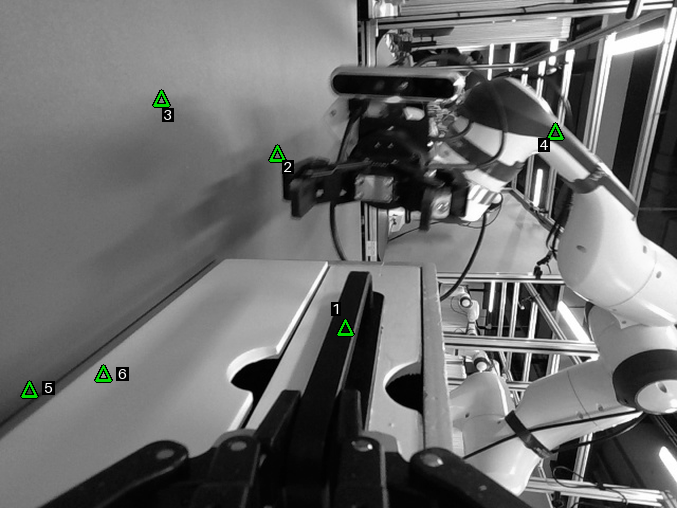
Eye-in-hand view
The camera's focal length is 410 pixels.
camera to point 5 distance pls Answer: 21 cm
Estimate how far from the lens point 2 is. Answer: 56 cm
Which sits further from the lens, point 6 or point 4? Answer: point 4
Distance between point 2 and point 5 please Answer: 42 cm
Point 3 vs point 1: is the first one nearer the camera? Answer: no
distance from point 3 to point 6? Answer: 20 cm
